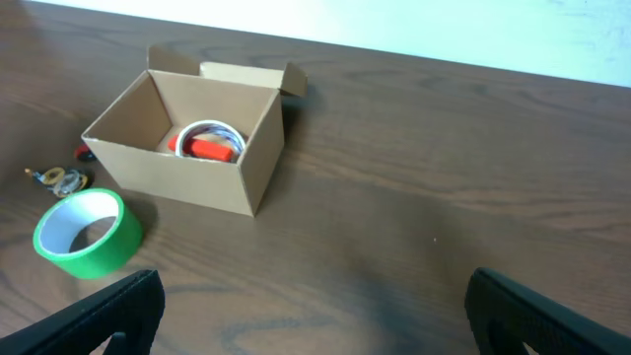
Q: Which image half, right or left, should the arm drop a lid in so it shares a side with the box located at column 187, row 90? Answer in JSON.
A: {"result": "left"}
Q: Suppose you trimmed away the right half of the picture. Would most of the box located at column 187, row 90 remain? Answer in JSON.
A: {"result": "yes"}
